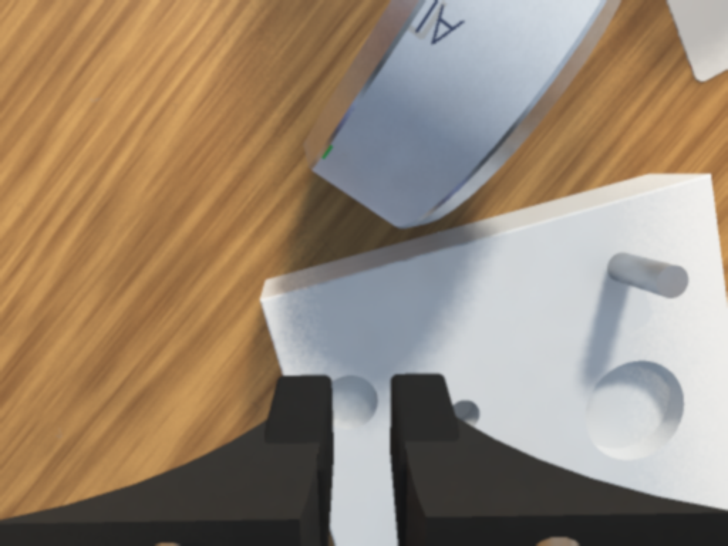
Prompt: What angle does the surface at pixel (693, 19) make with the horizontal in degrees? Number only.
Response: 0

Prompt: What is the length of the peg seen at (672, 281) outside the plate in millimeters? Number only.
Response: 23

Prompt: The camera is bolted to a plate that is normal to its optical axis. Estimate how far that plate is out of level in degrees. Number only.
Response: 12

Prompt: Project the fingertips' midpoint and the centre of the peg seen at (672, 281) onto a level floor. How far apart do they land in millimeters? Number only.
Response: 85

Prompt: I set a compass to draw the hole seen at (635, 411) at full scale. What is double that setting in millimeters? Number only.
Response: 33

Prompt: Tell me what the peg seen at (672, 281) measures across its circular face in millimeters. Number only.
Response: 9

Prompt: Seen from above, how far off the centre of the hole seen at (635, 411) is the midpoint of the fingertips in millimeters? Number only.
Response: 97

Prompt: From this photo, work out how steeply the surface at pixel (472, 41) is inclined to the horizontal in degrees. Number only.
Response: 14

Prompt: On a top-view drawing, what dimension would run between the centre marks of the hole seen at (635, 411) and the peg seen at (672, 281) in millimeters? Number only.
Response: 46

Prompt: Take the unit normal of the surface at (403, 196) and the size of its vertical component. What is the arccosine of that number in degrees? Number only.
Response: 61

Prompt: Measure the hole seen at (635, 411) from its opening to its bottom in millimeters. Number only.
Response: 7

